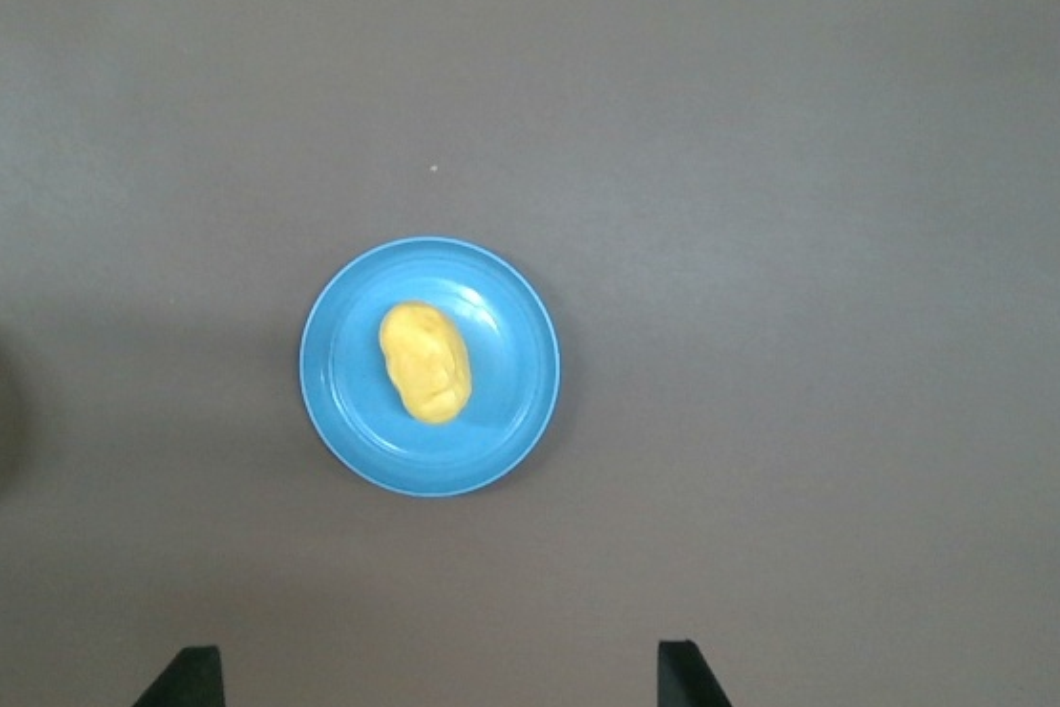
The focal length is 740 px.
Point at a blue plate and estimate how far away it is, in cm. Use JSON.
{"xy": [405, 455], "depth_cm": 58.2}
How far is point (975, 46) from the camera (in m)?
0.536
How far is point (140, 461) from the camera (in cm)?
60.2
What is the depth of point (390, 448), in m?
0.582
